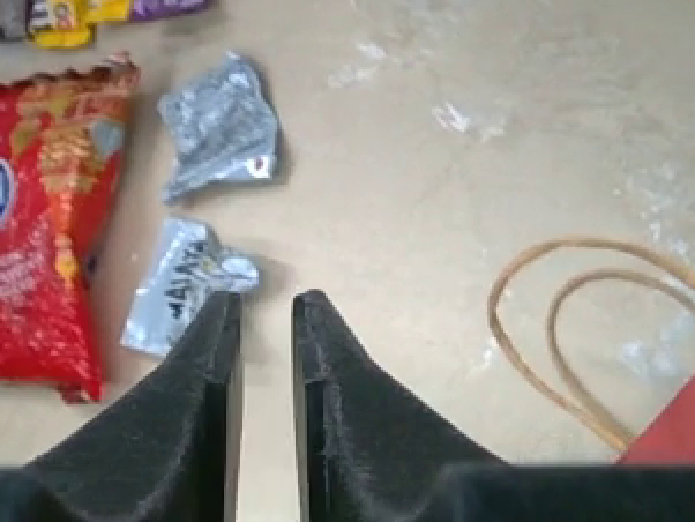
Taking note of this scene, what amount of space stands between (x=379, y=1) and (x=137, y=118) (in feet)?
0.64

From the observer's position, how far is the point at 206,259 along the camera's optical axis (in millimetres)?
588

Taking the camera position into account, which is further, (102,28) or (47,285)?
(102,28)

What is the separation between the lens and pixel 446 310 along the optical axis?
524mm

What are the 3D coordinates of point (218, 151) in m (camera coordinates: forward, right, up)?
(0.591, -0.086, 0.073)

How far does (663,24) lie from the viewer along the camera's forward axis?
491 mm

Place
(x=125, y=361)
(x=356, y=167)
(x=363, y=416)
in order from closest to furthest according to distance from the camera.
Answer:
(x=363, y=416) < (x=356, y=167) < (x=125, y=361)

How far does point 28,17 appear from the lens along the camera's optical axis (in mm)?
676

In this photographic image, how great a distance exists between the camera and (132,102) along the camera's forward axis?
25.21 inches

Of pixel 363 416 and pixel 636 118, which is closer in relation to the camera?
pixel 363 416

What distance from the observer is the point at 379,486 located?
0.238ft

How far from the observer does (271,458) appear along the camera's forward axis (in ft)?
1.84

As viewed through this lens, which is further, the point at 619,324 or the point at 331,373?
the point at 619,324

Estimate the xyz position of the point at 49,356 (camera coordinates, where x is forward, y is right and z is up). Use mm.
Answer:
(587, -196, -63)

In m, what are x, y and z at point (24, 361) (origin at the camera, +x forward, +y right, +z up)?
(0.596, -0.217, -0.067)

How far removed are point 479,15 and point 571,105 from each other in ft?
0.26

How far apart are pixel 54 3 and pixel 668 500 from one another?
69.7 centimetres

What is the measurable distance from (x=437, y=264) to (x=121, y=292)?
0.23m

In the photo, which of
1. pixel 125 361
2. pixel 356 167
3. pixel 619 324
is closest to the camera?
pixel 619 324

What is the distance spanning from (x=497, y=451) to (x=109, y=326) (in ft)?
0.92

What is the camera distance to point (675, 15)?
19.23 inches

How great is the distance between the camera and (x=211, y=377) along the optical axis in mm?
104

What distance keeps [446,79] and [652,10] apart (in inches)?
4.65
